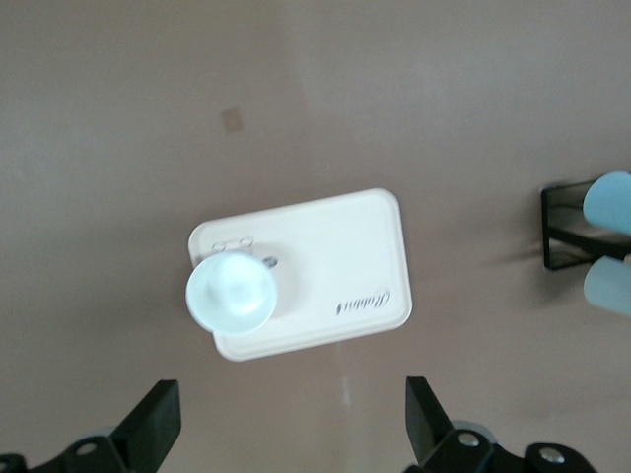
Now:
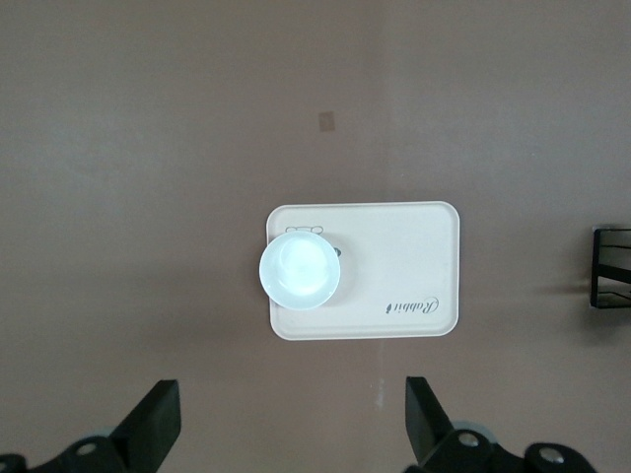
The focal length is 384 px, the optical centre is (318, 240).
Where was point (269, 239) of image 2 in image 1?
[195, 262]
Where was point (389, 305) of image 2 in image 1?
[339, 306]
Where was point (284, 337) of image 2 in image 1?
[235, 357]
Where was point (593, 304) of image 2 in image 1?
[546, 266]
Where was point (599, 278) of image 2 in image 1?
[551, 240]
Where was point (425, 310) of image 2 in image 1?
[377, 304]
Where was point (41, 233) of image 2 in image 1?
out of view
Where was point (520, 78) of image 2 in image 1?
[442, 34]
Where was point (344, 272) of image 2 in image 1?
[284, 281]
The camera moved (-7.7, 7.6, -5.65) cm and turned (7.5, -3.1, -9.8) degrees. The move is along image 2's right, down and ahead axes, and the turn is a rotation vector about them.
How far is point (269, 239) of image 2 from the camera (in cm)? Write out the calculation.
In image 1: (195, 262)
Lens distortion: small
Without the rotation = (195, 262) rotated by (-7.5, 3.1, 9.8) degrees = (210, 292)
Shift in x = 210 - 269 = -59 px
Pixels from centre = 210 - 318 = -108 px
Depth = (focal length * move right - pixels from centre * move ahead) / shift = (384 * (-7.7) - (-108) * (-5.65)) / (-59) = (-2956.8 - 610.2) / (-59) = -3567 / (-59) = 60.5 cm
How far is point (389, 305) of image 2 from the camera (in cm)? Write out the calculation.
In image 1: (339, 306)
Lens distortion: small
Without the rotation = (339, 306) rotated by (-7.5, 3.1, 9.8) degrees = (344, 364)
Shift in y = 364 - 305 = 59 px
Pixels from centre = 364 - 240 = 124 px
Depth = (focal length * move down - pixels from centre * move ahead) / shift = (384 * 7.6 - 124 * (-5.65)) / 59 = (2918.4 - (-700.6)) / 59 = 3619 / 59 = 61.3 cm
